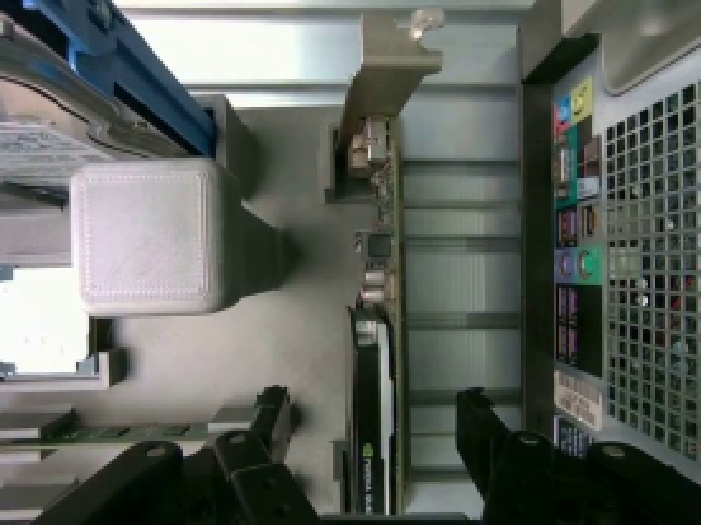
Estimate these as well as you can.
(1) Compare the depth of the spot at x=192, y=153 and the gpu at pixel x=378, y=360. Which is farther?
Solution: the spot at x=192, y=153
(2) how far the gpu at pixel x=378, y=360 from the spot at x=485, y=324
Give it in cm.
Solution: approx. 10.3 cm
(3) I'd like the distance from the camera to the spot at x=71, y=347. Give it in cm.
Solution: approx. 20.0 cm
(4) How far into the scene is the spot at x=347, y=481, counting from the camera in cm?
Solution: approx. 18.2 cm
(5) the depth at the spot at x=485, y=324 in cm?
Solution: approx. 22.4 cm
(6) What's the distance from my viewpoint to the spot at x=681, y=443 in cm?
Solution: approx. 13.1 cm
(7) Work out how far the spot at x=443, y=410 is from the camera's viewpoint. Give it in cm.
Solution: approx. 22.4 cm
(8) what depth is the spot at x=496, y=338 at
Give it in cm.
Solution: approx. 22.4 cm
